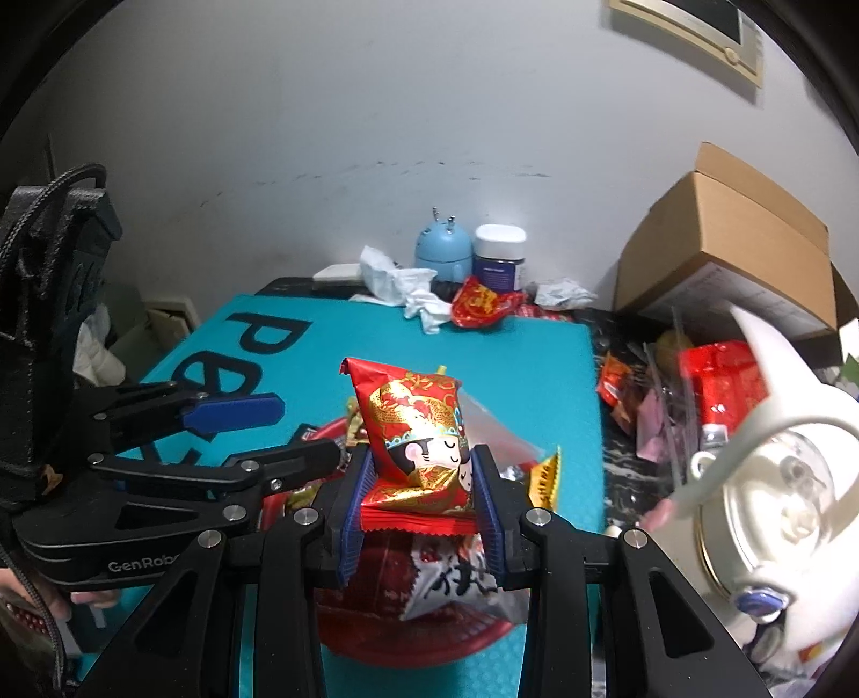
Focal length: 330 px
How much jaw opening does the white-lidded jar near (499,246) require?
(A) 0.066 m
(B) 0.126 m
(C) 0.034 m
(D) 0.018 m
A

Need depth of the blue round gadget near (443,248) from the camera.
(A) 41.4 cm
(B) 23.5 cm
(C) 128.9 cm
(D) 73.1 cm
A

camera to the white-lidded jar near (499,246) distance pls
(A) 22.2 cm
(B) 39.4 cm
B

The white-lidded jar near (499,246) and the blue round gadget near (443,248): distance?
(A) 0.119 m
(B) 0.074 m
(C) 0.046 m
B

